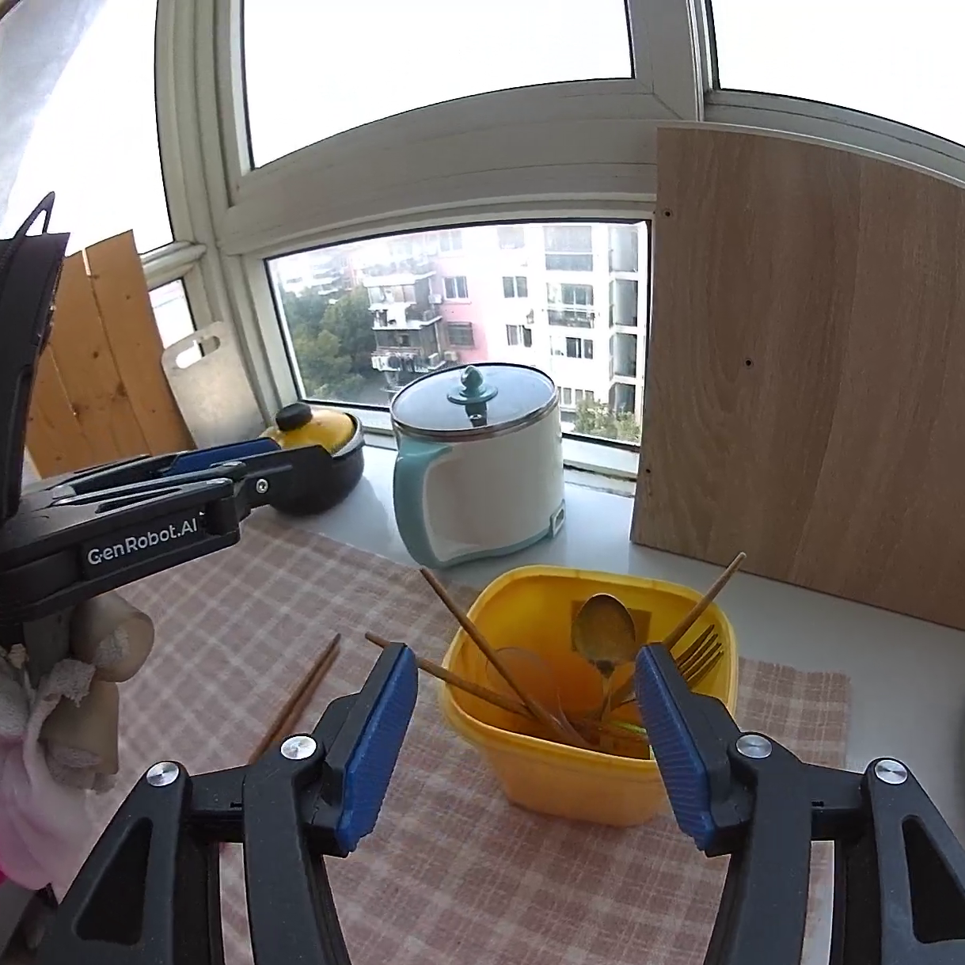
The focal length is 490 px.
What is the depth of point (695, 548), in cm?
47.3
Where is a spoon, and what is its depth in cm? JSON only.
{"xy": [604, 634], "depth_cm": 25.7}
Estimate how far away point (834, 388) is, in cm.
33.8
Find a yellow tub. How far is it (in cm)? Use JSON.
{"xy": [529, 609], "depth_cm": 29.5}
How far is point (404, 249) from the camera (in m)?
0.566
